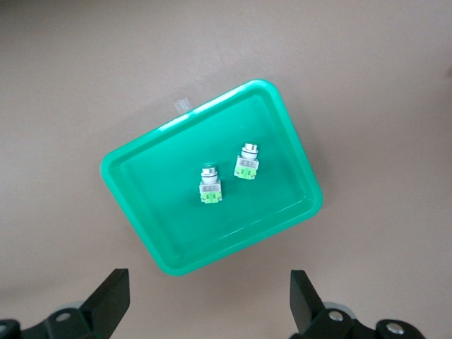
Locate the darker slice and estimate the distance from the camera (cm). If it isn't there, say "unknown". unknown
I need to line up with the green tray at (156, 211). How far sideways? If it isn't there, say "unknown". From here, 12.6 cm left.
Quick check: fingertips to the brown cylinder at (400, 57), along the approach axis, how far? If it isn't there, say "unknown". unknown
